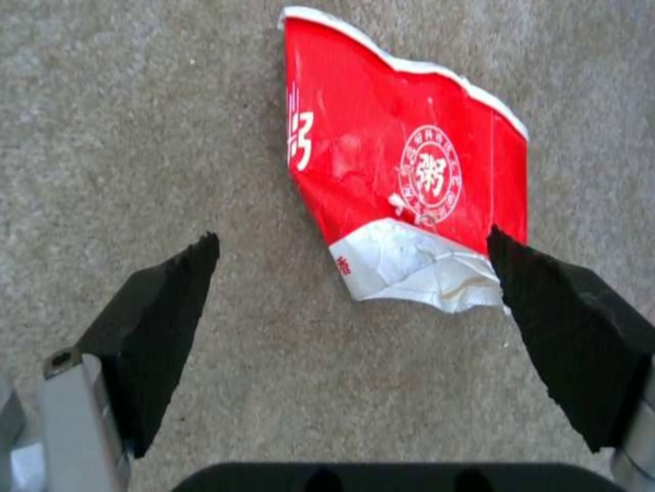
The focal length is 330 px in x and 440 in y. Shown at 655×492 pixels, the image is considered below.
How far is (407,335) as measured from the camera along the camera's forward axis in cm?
21.3

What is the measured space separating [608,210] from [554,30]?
5.04 inches

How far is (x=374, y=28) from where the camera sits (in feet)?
0.633

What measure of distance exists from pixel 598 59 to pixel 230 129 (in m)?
0.299

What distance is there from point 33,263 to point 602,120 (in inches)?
15.41

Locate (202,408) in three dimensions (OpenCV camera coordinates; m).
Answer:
(-0.064, 0.062, 0.167)

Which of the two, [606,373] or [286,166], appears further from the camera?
[286,166]

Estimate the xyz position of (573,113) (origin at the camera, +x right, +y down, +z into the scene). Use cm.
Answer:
(19.5, -7.8, 26.4)

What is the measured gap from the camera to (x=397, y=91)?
0.179 meters

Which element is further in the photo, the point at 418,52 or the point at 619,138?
the point at 619,138

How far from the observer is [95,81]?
5.92 inches

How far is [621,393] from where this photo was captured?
0.238 ft

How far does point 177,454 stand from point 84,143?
0.117 metres

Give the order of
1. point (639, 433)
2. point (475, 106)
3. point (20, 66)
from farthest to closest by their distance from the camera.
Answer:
point (475, 106) > point (20, 66) > point (639, 433)

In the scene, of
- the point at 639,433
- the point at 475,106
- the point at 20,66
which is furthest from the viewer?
the point at 475,106

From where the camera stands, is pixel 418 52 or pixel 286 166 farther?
pixel 418 52

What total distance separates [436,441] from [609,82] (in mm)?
265

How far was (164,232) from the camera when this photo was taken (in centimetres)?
16.0

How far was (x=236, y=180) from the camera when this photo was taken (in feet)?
0.554

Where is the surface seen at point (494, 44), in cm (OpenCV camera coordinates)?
(11.5, -10.4, 23.1)

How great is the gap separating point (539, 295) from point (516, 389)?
0.634 ft

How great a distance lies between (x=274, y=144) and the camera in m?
0.174

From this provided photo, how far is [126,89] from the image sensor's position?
15.5cm
